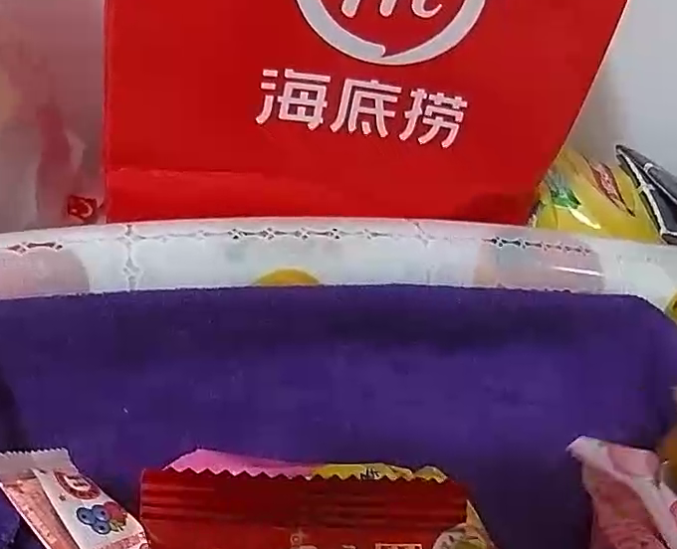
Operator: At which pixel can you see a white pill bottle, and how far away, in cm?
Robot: I can't find the white pill bottle in this picture.
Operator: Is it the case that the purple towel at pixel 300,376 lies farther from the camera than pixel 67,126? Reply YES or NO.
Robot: NO
